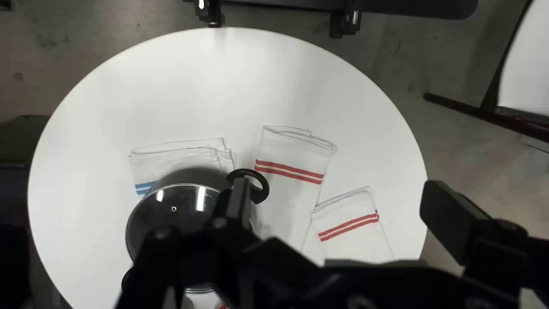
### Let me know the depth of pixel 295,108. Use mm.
638 millimetres

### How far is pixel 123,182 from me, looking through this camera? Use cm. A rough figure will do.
69 centimetres

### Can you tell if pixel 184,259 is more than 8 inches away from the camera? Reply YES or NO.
NO

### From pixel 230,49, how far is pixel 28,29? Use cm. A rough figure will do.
109 centimetres

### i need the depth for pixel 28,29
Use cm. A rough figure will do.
120 centimetres

